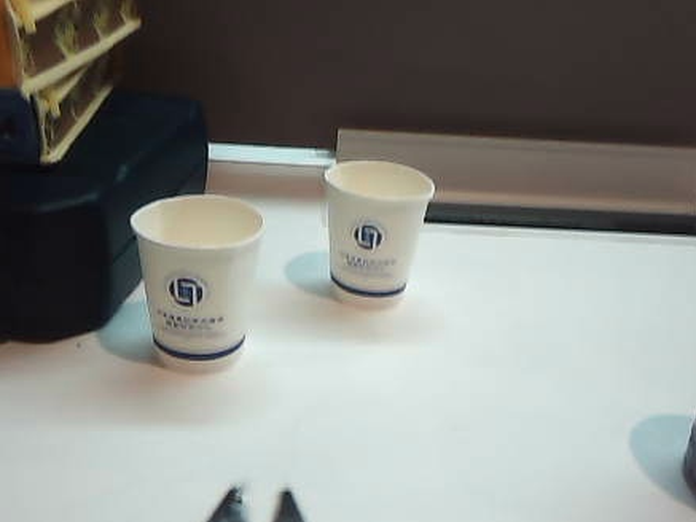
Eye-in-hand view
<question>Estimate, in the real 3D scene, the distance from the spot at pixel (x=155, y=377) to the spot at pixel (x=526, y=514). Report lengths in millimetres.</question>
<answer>Around 212 millimetres</answer>
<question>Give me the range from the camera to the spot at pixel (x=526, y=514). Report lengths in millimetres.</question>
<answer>Around 347 millimetres</answer>
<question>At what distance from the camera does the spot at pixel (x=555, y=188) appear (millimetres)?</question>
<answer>Around 732 millimetres</answer>
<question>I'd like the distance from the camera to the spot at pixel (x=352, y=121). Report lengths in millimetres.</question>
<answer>Around 730 millimetres</answer>
